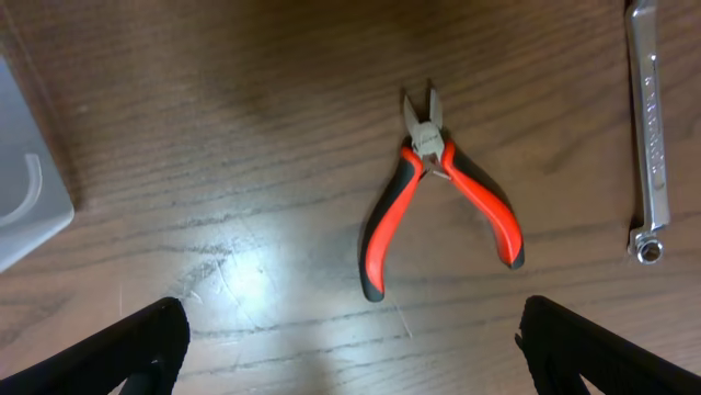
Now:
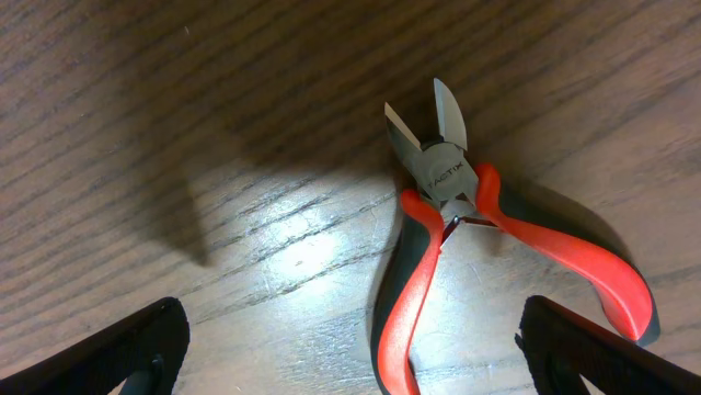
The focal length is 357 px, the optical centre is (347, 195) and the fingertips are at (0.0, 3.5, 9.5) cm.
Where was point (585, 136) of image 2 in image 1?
[499, 140]
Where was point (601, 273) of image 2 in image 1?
[499, 216]
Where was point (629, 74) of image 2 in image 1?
[522, 112]
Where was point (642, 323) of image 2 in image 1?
[515, 251]
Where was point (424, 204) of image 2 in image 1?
[414, 153]
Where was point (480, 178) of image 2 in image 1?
[445, 145]
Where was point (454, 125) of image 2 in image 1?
[437, 115]
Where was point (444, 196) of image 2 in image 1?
[425, 151]
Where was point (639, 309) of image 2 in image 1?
[515, 242]
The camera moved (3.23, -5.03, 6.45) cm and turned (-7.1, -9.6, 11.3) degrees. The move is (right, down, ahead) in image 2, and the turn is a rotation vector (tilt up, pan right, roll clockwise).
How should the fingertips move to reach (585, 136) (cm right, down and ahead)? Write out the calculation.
Same point in image 1: (499, 140)
Lens distortion: small
With the camera's turn undone = (499, 140) rotated by (7.1, 9.6, -11.3) degrees = (562, 47)
Shift in y = 47 - 136 = -89 px
Pixels from centre = 47 - 195 = -148 px
Depth = (focal length * move down - pixels from centre * move ahead) / shift = (357 * (-5.03) - (-148) * 6.45) / (-89) = (-1795.71 - (-954.6)) / (-89) = -841.11 / (-89) = 9.5 cm
Right of the camera = (x - centre x) * depth / focal length = (585 - 347) * 9.5 / 357 = 6.3 cm
Down from the camera = (y - centre y) * depth / focal length = (136 - 195) * 9.5 / 357 = -1.6 cm
From the fingertips = (right, down, depth) - fingertips = (6.3, -1.6, 9.5) - (0.0, 3.5, 9.5) = (6.3, -5.1, 0.0) cm
Is that point where the fingertips would close? no
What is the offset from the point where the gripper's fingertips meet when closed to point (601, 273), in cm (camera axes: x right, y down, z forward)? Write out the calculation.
Same point in image 1: (499, 216)
Lens distortion: small
With the camera's turn undone = (499, 216) rotated by (7.1, 9.6, -11.3) degrees = (573, 132)
Shift in y = 132 - 273 = -141 px
Pixels from centre = 132 - 195 = -63 px
Depth = (focal length * move down - pixels from centre * move ahead) / shift = (357 * (-5.03) - (-63) * 6.45) / (-141) = (-1795.71 - (-406.35)) / (-141) = -1389.36 / (-141) = 9.9 cm
Right of the camera = (x - centre x) * depth / focal length = (601 - 347) * 9.9 / 357 = 7.0 cm
Down from the camera = (y - centre y) * depth / focal length = (273 - 195) * 9.9 / 357 = 2.2 cm
From the fingertips = (right, down, depth) - fingertips = (7.0, 2.2, 9.9) - (0.0, 3.5, 9.5) = (7.0, -1.3, 0.4) cm
Is that point where the fingertips would close? no
